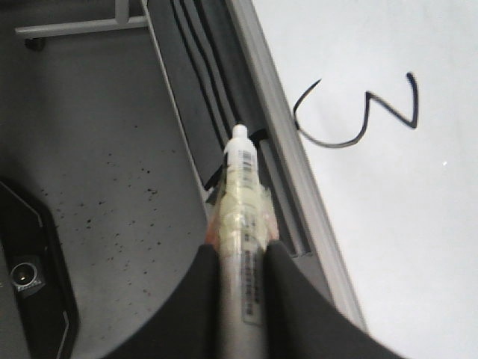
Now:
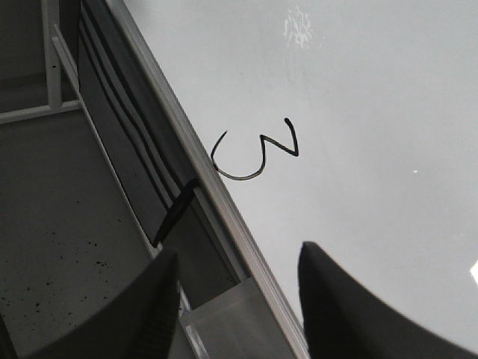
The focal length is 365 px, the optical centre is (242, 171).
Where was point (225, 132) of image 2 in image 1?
[319, 80]
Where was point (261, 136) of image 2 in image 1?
[367, 94]
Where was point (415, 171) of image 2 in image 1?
out of view
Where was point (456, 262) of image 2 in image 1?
out of view
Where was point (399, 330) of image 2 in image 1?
on the gripper
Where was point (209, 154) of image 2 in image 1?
[291, 107]
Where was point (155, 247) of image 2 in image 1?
[207, 190]
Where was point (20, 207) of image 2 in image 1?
[80, 123]
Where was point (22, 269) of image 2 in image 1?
[78, 184]
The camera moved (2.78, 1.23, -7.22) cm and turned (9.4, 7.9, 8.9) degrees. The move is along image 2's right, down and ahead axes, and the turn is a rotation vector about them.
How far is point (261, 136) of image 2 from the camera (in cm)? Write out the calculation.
In image 1: (367, 94)
Lens distortion: small
Without the rotation = (367, 94) rotated by (-9.4, -7.9, -8.9) degrees = (303, 143)
Shift in x = 303 - 261 = 42 px
Pixels from centre = 303 - 242 = 61 px
Depth = (focal length * move right - pixels from centre * move ahead) / shift = (365 * 2.78 - 61 * (-7.22)) / 42 = (1014.7 - (-440.42)) / 42 = 1455.12 / 42 = 34.6 cm
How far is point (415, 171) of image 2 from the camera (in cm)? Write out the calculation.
In image 1: out of view, so can't triangulate
Depth by eye: about 29.2 cm
